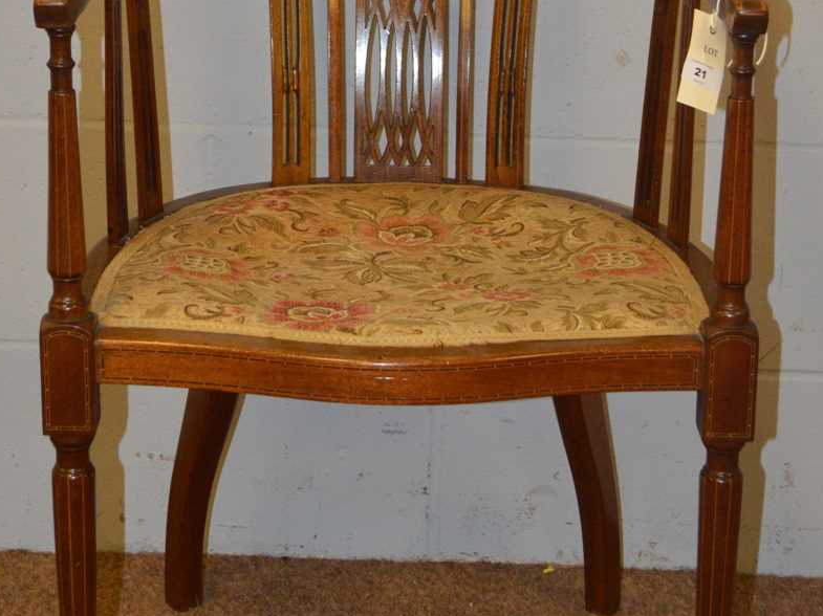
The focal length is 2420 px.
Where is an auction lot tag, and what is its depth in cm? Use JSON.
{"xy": [702, 66], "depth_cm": 184.0}
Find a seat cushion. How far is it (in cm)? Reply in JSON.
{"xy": [398, 267], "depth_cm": 188.0}
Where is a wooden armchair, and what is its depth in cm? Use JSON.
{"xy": [402, 202], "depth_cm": 200.7}
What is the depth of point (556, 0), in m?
2.187
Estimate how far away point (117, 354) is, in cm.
176.4
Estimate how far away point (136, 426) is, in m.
2.286
